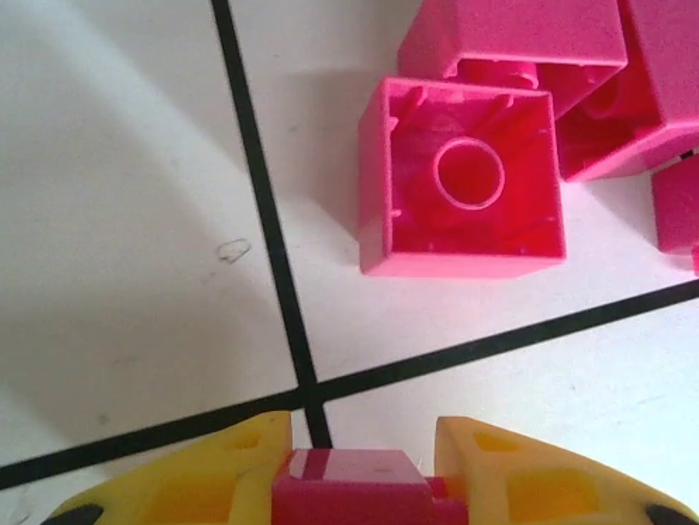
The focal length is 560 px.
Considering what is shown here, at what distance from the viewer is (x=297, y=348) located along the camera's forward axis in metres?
0.106

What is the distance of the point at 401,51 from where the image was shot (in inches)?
4.67

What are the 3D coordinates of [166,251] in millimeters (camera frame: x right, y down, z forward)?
(-35, -2, 105)

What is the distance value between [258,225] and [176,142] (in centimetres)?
2.3

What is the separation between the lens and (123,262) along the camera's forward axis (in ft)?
0.338

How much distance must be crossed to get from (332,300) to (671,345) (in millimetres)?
75

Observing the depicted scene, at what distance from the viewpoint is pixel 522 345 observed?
0.115 m

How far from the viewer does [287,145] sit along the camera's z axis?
4.45 inches

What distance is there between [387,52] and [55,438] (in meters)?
0.100

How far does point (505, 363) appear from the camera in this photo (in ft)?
0.374

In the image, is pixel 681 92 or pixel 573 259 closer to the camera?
pixel 681 92

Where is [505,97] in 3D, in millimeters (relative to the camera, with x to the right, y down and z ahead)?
(27, -29, 97)

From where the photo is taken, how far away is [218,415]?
0.334 feet

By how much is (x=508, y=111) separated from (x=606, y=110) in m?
0.020

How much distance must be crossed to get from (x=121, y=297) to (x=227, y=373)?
24 mm

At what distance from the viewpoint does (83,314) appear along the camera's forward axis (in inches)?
3.94

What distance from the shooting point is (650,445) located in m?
0.117

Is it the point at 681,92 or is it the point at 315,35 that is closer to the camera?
the point at 681,92

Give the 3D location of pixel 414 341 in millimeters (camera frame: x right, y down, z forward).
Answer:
(13, 16, 111)

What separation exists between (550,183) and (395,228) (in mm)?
28
